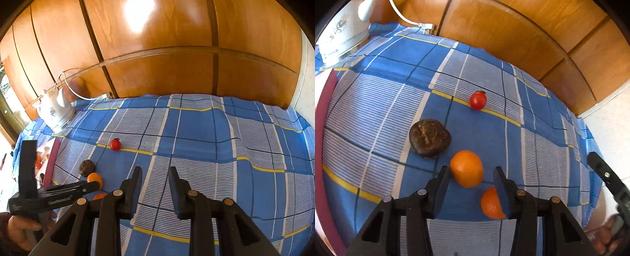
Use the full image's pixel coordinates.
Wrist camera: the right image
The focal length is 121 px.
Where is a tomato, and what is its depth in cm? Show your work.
Position in the image: (478, 100)
Edges: (478, 90), (478, 110)
Size in pixels = 110 − 90 = 20 px
Actual size ≈ 2.9 cm
Distance = focal length × actual size / size in pixels = 121 × 2.9 / 20 = 17.5 cm
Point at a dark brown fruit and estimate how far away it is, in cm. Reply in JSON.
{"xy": [429, 137], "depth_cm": 11.5}
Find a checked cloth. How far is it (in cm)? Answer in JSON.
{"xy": [373, 110], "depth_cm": 11.5}
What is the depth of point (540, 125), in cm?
24.4
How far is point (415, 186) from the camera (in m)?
0.11
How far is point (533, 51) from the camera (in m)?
0.27
